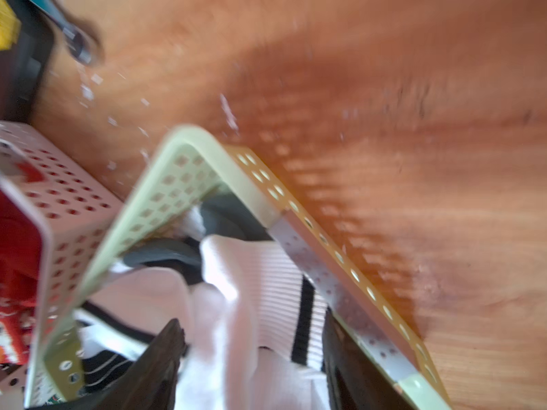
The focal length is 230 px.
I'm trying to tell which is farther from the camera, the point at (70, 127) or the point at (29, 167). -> the point at (70, 127)
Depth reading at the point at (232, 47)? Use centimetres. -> 17.8 cm
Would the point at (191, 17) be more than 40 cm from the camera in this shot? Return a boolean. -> false
